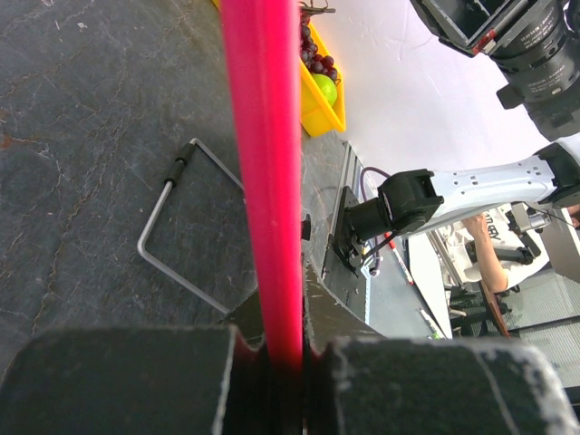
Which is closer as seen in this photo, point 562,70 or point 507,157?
point 562,70

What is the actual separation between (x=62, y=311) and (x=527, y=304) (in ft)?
16.309

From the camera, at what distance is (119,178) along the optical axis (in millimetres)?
248

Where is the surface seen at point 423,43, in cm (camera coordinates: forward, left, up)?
(71.9, -26.1, 35.6)

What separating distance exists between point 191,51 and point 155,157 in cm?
17.6

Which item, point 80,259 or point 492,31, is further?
point 492,31

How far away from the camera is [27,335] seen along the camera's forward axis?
169 mm

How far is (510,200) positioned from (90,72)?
0.583 m

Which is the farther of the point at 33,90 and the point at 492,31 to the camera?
the point at 492,31

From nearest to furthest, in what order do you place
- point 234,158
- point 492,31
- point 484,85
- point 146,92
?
point 492,31, point 146,92, point 234,158, point 484,85

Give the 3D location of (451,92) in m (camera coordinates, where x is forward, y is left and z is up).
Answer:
(0.765, -0.338, 0.272)

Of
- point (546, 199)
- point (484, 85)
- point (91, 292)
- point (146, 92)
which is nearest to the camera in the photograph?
point (91, 292)

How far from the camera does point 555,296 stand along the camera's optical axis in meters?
3.866

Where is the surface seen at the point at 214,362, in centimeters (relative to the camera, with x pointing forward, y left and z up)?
(3.1, 0.7, -1.3)

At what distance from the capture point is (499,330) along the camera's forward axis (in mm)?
3391

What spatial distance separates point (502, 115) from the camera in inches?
30.44

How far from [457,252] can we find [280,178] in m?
1.641

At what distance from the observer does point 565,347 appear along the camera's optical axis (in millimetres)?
3410

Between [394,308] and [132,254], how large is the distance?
55.5 cm

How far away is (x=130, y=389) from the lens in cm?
3.1

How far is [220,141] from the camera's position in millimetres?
376

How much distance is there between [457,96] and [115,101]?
71.8 centimetres

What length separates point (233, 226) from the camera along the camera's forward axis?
33.9cm
